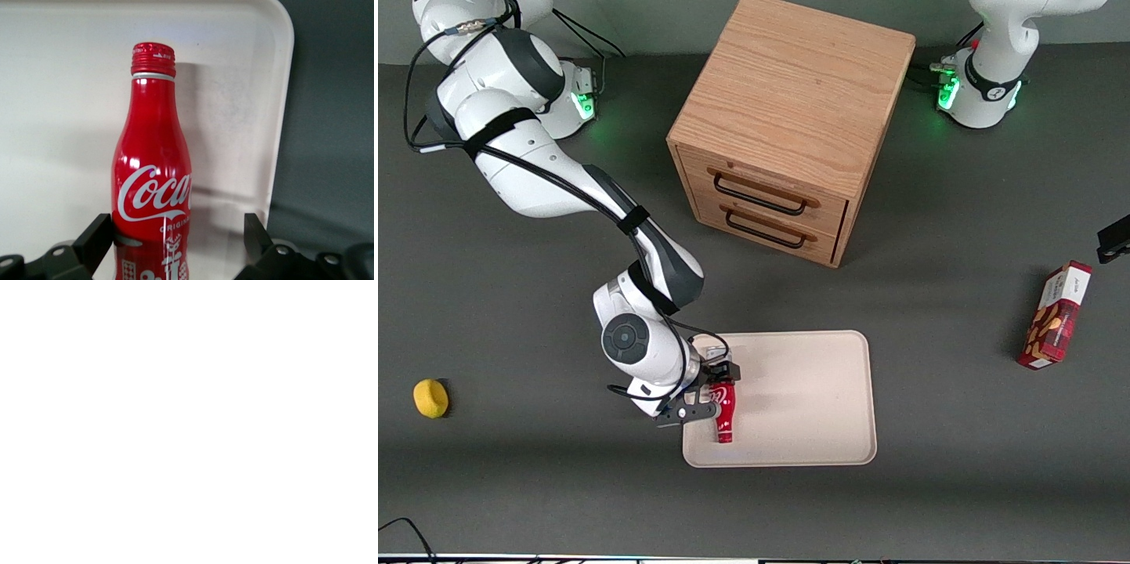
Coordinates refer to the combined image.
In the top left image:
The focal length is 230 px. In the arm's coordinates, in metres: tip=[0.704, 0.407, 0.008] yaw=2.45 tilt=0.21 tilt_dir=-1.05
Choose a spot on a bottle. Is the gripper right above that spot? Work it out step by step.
Bottle: pixel (153, 192)
Spot straight below the gripper: (175, 217)
Error right in the image ≈ -0.004 m
Error up in the image ≈ 0.027 m
Image right, in the arm's axes = (cos(yaw), sin(yaw)) = (cos(2.45), sin(2.45)) = (-0.770, 0.638)
Image up, in the arm's axes = (-sin(yaw), cos(yaw)) = (-0.638, -0.770)
Move = error right * image right + error up * image up = -0.004 * (-0.770, 0.638) + 0.027 * (-0.638, -0.770) = (-0.014, -0.023) m
New position = tip + move = (0.704, 0.407) + (-0.014, -0.023) = (0.690, 0.384) m
Distance to move = sqrt((-0.014)^2 + (-0.023)^2) = 0.027 m
Lined up (within 0.02 m)? 0.027 >= 0.02, so no
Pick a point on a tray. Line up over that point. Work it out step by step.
Tray: pixel (245, 105)
Spot straight below the gripper: (175, 217)
Error right in the image ≈ 0.049 m
Error up in the image ≈ 0.078 m
Image right, in the arm's axes = (cos(yaw), sin(yaw)) = (cos(2.45), sin(2.45)) = (-0.770, 0.638)
Image up, in the arm's axes = (-sin(yaw), cos(yaw)) = (-0.638, -0.770)
Move = error right * image right + error up * image up = 0.049 * (-0.770, 0.638) + 0.078 * (-0.638, -0.770) = (-0.087, -0.029) m
New position = tip + move = (0.704, 0.407) + (-0.087, -0.029) = (0.617, 0.378) m
Distance to move = sqrt((-0.087)^2 + (-0.029)^2) = 0.092 m
Lined up to begin with (within 0.02 m)? 0.092 >= 0.02, so no
